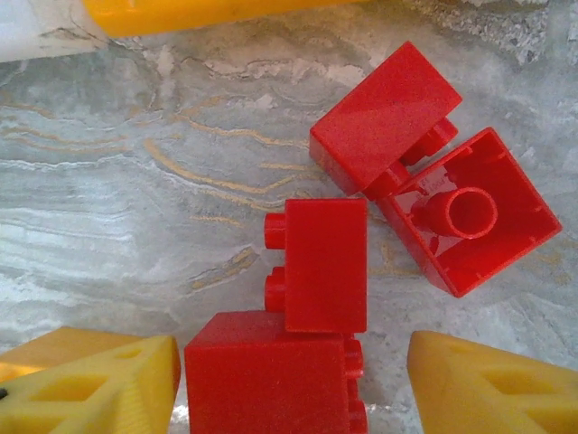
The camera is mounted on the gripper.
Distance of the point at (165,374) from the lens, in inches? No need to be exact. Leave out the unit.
3
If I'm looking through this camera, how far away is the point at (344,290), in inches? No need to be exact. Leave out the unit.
3
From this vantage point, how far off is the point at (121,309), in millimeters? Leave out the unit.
117
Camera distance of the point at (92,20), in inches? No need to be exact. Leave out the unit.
3
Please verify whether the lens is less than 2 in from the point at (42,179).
no
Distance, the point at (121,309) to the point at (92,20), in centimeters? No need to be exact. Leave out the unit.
9
